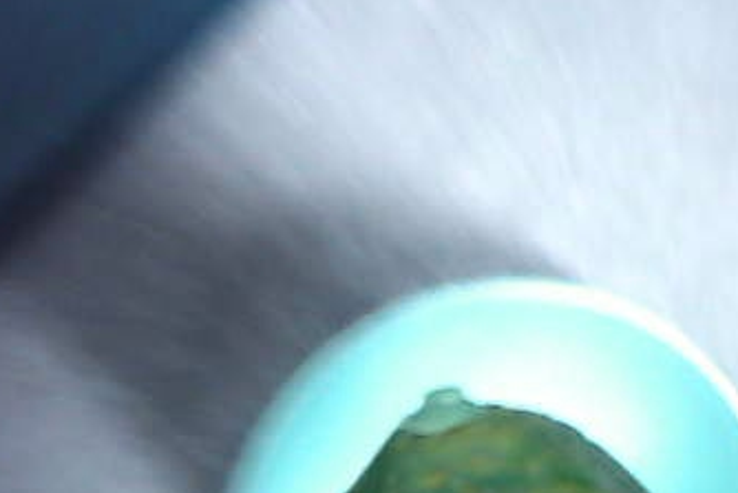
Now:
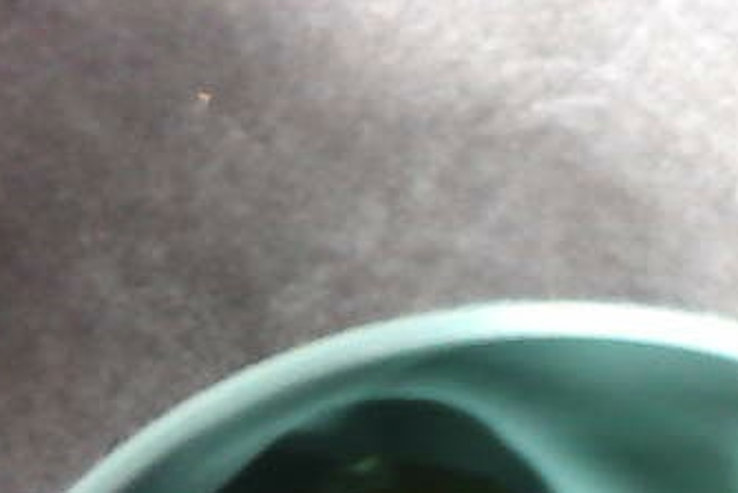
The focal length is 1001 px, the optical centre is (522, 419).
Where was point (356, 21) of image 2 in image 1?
[417, 191]
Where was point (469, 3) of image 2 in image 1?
[474, 187]
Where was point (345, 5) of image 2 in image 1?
[412, 183]
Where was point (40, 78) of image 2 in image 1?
[254, 205]
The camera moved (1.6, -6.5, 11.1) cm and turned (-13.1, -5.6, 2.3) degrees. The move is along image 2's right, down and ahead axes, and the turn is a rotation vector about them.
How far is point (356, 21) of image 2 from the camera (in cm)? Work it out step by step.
Match in image 1: (417, 191)
Lens distortion: small
With the camera's turn undone = (417, 191) rotated by (13.1, 5.6, -2.3) degrees = (496, -63)
Parallax in x = 496 - 356 = 140 px
Pixels from centre = 496 - 522 = -26 px
Depth = (focal length * move right - pixels from centre * move ahead) / parallax = (1001 * 1.6 - (-26) * 11.1) / 140 = (1601.6 - (-288.6)) / 140 = 1890.2 / 140 = 13.5 cm
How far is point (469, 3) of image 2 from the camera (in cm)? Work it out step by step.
Match in image 1: (474, 187)
Lens distortion: small
With the camera's turn undone = (474, 187) rotated by (13.1, 5.6, -2.3) degrees = (557, -72)
Parallax in x = 557 - 469 = 88 px
Pixels from centre = 557 - 522 = 35 px
Depth = (focal length * move right - pixels from centre * move ahead) / parallax = (1001 * 1.6 - 35 * 11.1) / 88 = (1601.6 - 388.5) / 88 = 1213.1 / 88 = 13.8 cm
